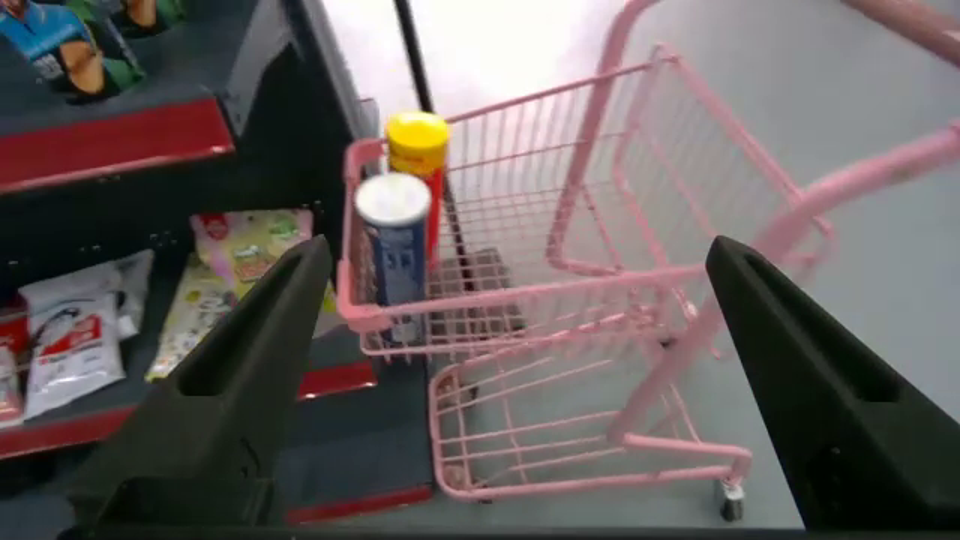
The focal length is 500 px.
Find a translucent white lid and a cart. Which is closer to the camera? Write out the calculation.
Translucent white lid: pixel (392, 200), depth ≈ 44.6 cm
Cart: pixel (558, 377), depth ≈ 114.3 cm
Comparison: 44.6 < 114.3
Answer: translucent white lid
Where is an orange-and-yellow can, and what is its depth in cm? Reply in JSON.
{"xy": [417, 129], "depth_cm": 51.9}
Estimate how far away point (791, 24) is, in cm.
221.3
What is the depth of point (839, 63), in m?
2.02
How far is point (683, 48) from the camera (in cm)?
218.0
